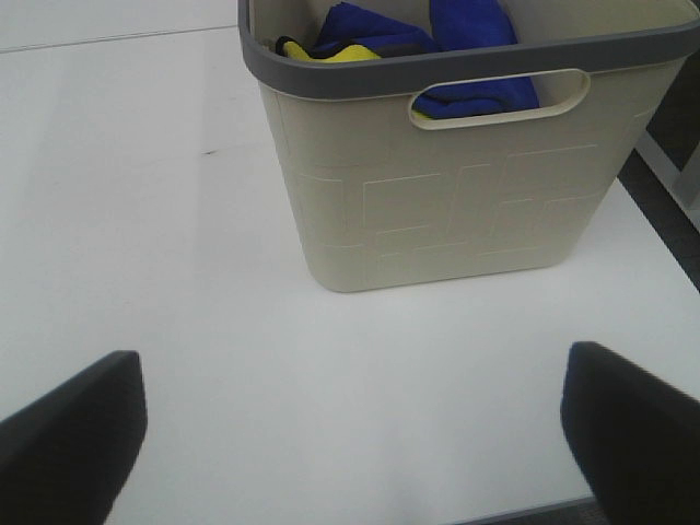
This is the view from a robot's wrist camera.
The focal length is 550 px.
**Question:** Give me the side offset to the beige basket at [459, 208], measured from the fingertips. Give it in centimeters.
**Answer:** right 7.6 cm

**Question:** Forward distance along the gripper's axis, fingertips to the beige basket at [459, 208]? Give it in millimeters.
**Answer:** 238 mm

